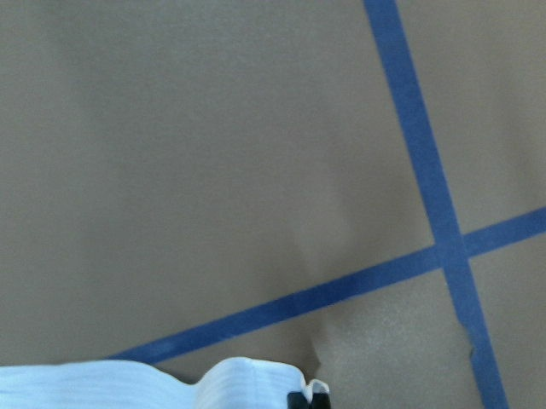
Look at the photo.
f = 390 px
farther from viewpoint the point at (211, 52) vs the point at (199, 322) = the point at (199, 322)
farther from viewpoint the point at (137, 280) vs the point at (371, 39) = the point at (137, 280)
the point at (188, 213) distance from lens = 15 centimeters
